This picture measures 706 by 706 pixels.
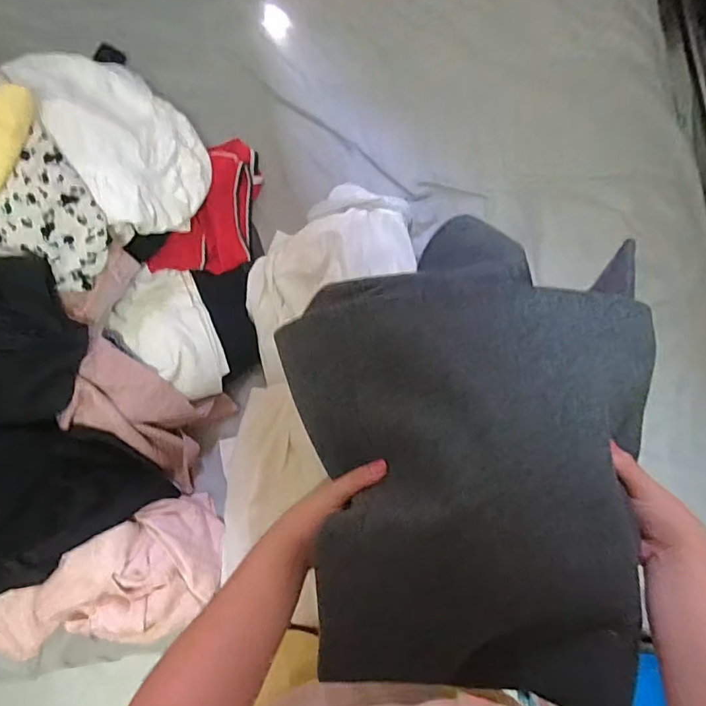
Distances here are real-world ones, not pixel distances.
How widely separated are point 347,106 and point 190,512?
28.60 inches

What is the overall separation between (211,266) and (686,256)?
734 millimetres

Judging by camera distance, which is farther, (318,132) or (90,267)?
(318,132)

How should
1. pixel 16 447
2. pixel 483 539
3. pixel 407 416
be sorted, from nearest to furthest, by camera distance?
pixel 483 539 → pixel 407 416 → pixel 16 447

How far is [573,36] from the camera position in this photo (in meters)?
1.02

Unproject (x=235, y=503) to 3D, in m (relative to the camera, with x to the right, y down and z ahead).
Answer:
(-0.189, 0.243, 0.778)

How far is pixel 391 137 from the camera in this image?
0.96 metres

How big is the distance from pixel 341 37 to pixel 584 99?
0.42 metres

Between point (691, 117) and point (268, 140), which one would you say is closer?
point (268, 140)

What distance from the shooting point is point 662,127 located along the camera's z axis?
1013mm

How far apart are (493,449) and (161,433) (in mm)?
534

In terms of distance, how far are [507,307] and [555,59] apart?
0.73 metres

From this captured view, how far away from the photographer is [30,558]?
61.6 cm

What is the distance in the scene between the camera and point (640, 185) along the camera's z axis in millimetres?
966

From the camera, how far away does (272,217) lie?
0.91 meters

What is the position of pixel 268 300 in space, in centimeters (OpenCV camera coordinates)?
(-14.2, -7.7, 84.3)

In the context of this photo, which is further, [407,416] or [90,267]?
[90,267]

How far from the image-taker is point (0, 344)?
597mm

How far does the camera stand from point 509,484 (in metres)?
0.38

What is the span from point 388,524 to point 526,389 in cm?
14.5

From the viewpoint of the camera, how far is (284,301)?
839 mm

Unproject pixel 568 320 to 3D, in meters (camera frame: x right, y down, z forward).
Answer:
(0.168, -0.019, 0.457)

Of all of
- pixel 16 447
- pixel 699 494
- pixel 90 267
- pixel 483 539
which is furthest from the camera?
pixel 699 494
